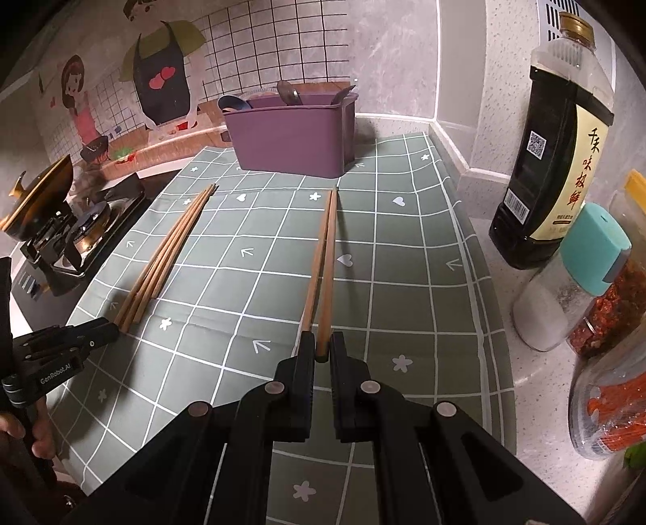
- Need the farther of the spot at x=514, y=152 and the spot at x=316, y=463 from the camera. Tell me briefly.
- My answer is the spot at x=514, y=152.
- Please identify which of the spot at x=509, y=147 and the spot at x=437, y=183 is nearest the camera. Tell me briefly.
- The spot at x=509, y=147 is nearer the lens.
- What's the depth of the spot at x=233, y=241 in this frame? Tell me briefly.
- About 253 millimeters.
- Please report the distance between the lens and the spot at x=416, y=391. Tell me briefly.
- It's about 139 millimeters away.
